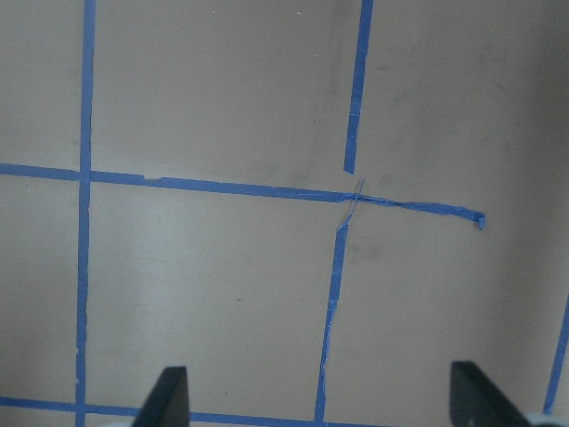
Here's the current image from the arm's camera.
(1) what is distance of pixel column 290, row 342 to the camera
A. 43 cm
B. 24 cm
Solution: A
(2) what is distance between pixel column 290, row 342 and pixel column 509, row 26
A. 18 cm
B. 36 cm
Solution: B
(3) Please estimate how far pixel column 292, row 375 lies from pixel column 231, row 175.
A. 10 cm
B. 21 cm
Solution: B
